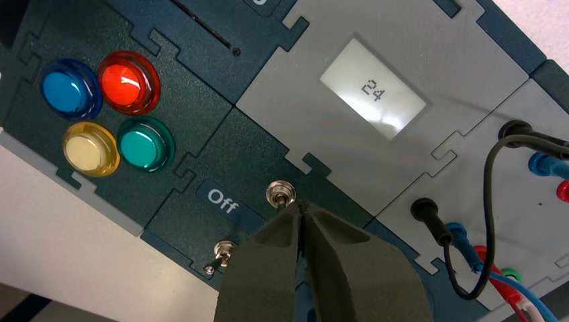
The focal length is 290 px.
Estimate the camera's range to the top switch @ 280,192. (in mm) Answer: 160 mm.
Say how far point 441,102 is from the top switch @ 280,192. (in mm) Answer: 94 mm.
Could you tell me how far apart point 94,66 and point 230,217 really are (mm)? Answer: 110 mm.
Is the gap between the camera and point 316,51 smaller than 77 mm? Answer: No.
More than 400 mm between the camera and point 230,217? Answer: No.
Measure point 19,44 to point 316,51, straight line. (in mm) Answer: 156 mm.
